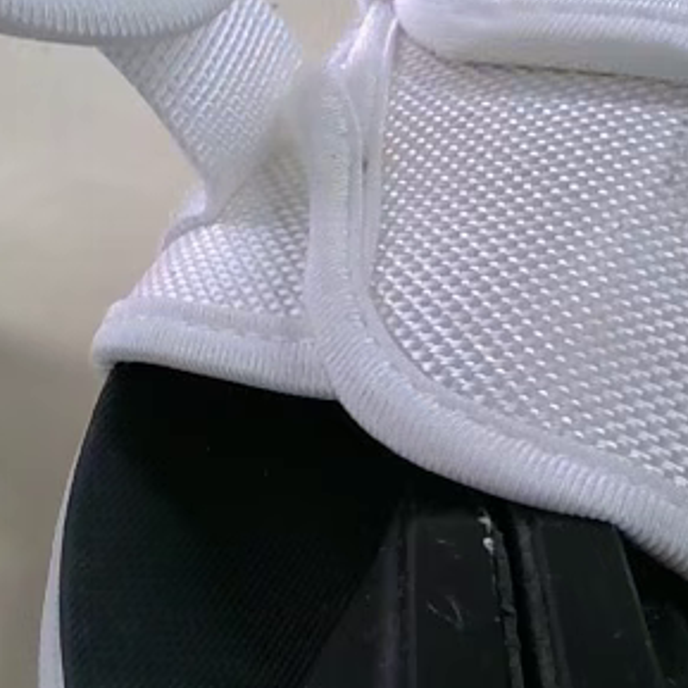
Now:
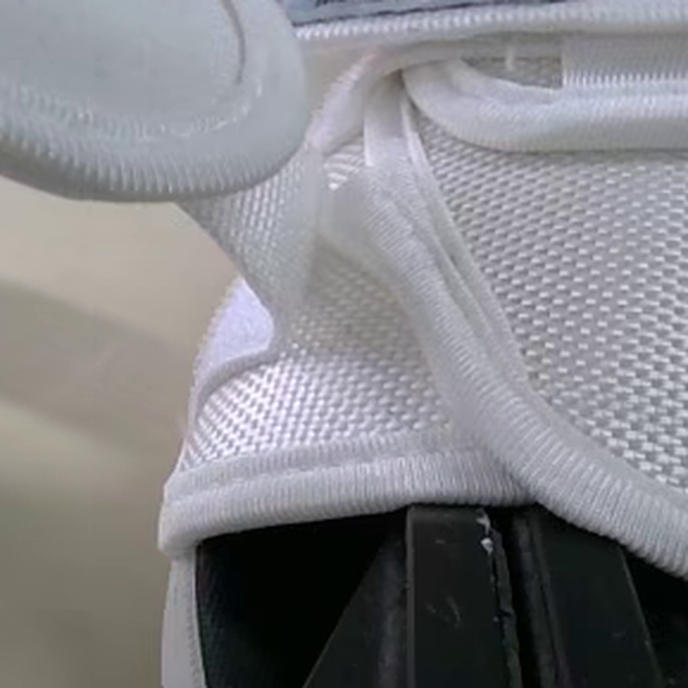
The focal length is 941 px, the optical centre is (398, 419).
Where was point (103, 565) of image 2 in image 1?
[22, 342]
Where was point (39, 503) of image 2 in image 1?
out of view
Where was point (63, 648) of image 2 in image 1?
out of view
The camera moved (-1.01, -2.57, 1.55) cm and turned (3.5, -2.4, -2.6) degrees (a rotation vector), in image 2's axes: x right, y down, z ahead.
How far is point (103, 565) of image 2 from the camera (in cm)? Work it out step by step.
Match in image 1: (22, 342)
Lens distortion: small
Corrected for the turn = (22, 342) rotated by (-3.5, 2.4, 2.6) degrees = (71, 385)
Shift in y = 385 − 565 = -180 px
Pixels from centre = 385 − 419 = -34 px
Depth = (focal length × move down − pixels from centre × move ahead) ÷ shift = (941 × (-2.57) − (-34) × 1.55) ÷ (-180) = (-2418.37 − (-52.7)) ÷ (-180) = -2365.67 ÷ (-180) = 13.1 cm
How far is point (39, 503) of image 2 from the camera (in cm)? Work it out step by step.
Match in image 1: out of view, so can't triangulate
Depth by eye ≈ 13.5 cm
